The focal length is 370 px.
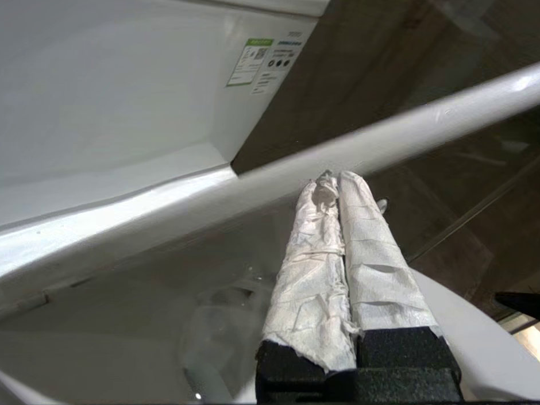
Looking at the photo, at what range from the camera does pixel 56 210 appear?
0.440 meters

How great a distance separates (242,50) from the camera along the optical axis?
419mm

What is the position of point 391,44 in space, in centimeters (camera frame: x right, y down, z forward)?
(36.3, -47.0, 109.3)

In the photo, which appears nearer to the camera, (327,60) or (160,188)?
(160,188)

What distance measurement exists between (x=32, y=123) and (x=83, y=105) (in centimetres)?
4.3

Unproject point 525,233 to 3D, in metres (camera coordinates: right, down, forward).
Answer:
(0.941, 0.115, 1.302)

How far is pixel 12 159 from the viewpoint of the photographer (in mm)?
346

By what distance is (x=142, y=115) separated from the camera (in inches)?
15.84

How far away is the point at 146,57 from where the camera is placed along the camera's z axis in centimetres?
34.6

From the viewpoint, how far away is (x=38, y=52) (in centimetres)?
28.4

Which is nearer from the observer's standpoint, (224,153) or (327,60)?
(224,153)

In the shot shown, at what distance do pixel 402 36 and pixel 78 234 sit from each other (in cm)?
102.1

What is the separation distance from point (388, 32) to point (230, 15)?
0.841 meters

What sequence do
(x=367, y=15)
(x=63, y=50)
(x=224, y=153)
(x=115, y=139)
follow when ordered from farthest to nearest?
(x=367, y=15) → (x=224, y=153) → (x=115, y=139) → (x=63, y=50)

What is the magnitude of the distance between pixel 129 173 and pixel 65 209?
8.1 centimetres

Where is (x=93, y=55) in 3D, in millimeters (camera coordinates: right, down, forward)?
(-140, -118, 312)

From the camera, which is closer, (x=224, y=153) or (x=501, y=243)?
(x=224, y=153)

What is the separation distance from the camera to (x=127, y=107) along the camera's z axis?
1.249 ft

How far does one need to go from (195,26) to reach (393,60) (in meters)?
0.943

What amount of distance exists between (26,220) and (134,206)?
118 millimetres

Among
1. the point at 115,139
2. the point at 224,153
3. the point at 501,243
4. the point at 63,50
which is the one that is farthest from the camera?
the point at 501,243

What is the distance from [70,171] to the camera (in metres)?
0.403

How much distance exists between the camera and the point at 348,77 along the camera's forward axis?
3.720 ft
